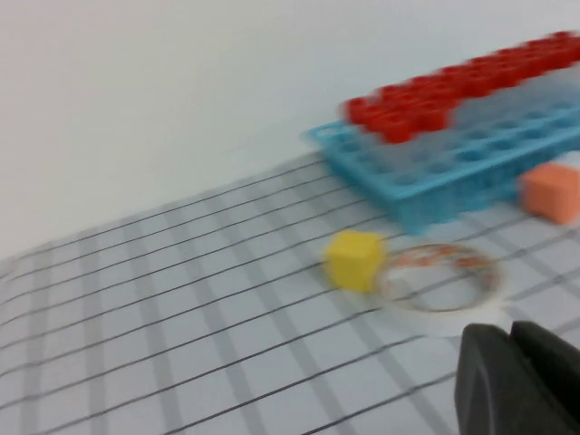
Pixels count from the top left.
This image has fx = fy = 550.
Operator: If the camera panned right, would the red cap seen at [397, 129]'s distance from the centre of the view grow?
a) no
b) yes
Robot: a
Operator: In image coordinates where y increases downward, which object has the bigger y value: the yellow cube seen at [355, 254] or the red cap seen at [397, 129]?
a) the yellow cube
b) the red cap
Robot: a
